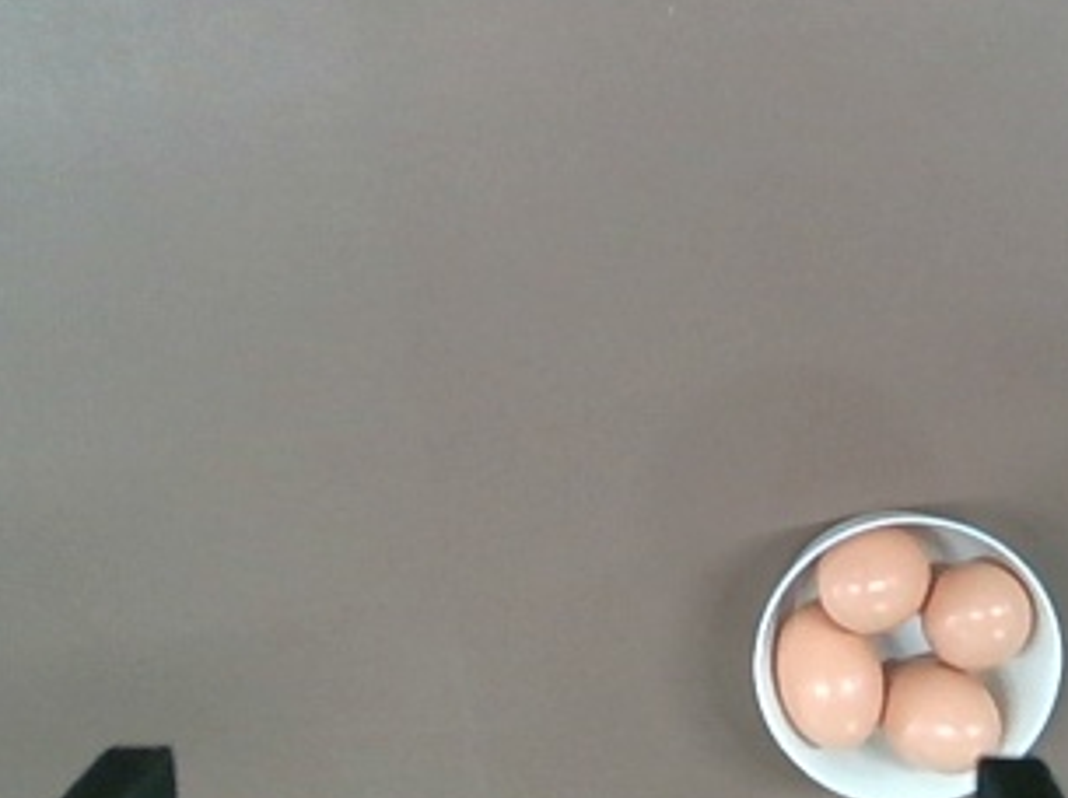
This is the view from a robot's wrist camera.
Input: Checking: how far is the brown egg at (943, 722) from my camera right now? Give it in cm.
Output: 51.4
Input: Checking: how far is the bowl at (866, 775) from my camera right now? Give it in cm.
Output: 52.9
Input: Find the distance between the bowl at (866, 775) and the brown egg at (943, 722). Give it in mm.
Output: 40
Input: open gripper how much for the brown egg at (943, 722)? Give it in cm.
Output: 4.2
